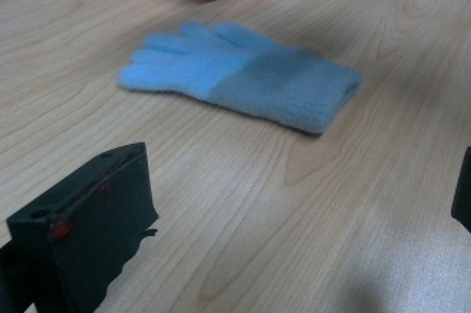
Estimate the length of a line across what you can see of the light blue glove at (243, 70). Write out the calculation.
Actual span ~ 13.3 cm
Edge pixels: (144, 46), (350, 97)
Span in pixels = sqrt((350 - 144)**2 + (97 - 46)**2) = 212 px
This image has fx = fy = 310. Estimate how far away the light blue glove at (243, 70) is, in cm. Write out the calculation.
Distance = focal length * actual span / span in pixels = 310 * 13.3 / 212 = 19.4 cm
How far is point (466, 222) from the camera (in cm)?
8.6
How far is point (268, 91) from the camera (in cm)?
16.4
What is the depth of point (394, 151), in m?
0.161
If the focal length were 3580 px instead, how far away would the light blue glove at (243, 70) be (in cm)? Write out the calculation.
Distance = focal length * actual span / span in pixels = 3580 * 13.3 / 212 = 224.6 cm
